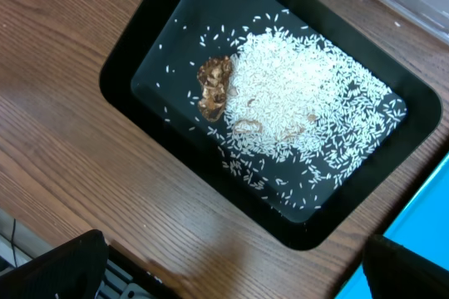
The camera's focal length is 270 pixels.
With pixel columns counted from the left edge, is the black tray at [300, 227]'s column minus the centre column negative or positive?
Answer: positive
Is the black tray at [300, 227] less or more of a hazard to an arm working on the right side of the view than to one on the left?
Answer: more
